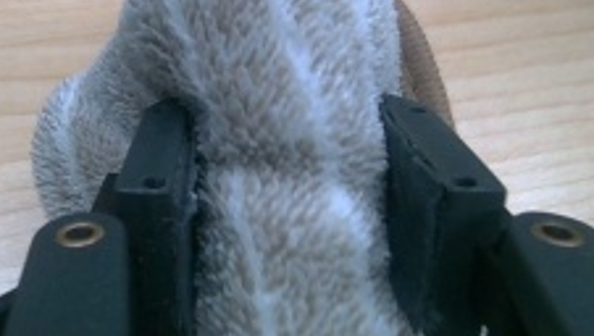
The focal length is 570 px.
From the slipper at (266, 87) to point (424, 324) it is 4.1 cm.
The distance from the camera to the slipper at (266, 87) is 8.7 cm.
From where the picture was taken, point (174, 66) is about 9.1 cm away.
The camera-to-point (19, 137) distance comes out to 15.5 cm.
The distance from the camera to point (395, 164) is 9.0 cm.
